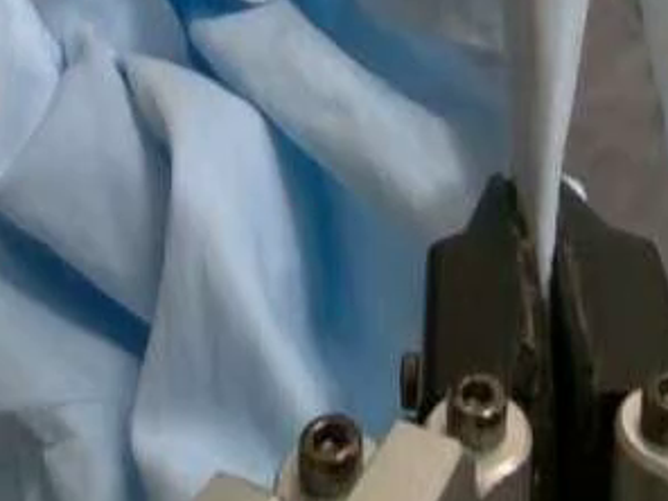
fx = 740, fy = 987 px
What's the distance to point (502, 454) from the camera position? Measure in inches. about 3.4in
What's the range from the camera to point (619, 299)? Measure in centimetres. about 10.2cm
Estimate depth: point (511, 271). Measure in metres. about 0.110m
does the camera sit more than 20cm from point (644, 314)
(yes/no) no
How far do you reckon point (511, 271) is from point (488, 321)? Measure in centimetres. about 1.1cm
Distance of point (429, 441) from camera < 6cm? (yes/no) no
